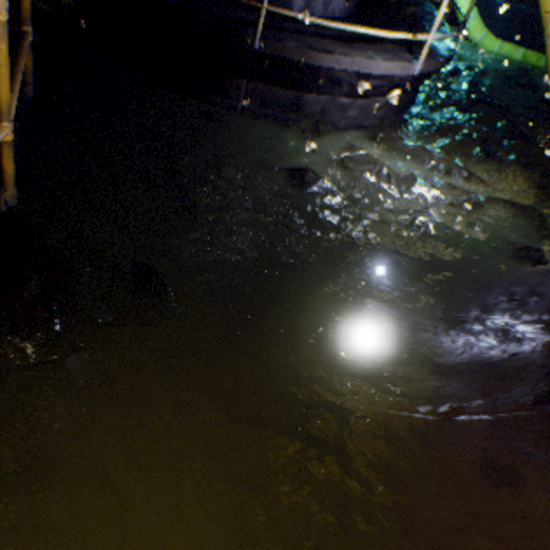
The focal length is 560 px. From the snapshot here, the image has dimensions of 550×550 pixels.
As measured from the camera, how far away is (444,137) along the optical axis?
24.0 ft

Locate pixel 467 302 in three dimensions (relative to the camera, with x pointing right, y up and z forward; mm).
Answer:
(1452, -247, 4406)

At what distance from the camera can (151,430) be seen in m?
2.86

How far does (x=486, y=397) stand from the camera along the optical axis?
336 cm

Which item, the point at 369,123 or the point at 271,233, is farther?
the point at 369,123

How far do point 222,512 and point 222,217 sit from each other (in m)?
2.83

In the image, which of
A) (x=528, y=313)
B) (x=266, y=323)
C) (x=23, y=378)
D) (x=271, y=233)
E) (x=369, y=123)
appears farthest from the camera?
(x=369, y=123)

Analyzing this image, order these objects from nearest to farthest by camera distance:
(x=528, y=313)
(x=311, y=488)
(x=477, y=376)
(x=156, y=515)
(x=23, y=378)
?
(x=156, y=515) → (x=311, y=488) → (x=23, y=378) → (x=477, y=376) → (x=528, y=313)

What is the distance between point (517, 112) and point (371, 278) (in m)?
6.71

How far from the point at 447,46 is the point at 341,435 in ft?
20.5

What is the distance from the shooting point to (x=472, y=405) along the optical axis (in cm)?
331

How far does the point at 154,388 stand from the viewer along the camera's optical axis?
3.11 meters

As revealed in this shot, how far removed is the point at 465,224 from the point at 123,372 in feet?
12.3

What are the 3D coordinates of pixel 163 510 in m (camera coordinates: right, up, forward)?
(-0.53, -1.13, 2.49)

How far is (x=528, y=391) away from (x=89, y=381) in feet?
8.34

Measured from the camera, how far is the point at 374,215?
5.37 meters

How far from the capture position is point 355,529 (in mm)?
2551

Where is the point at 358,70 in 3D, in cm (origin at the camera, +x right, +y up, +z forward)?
(82, 200, 614)

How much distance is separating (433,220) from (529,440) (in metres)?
2.68

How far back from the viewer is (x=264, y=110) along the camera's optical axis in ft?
20.8

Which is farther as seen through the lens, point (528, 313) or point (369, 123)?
point (369, 123)

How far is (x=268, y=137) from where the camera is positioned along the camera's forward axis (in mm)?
6171
